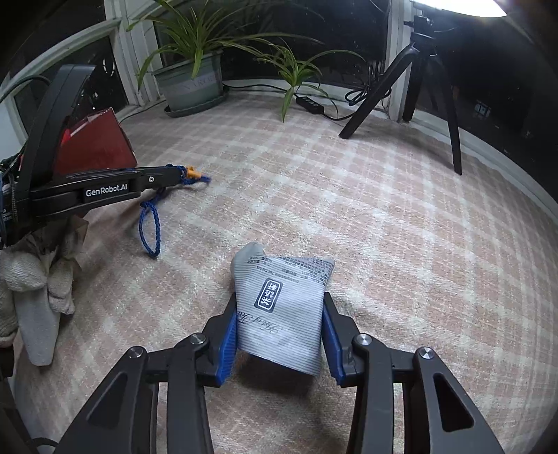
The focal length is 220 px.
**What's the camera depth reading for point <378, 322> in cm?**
12.0

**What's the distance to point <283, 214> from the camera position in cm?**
17.6

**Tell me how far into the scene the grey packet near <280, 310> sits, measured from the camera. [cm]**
10.6

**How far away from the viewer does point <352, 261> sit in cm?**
14.7

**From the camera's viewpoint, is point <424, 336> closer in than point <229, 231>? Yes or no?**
Yes.

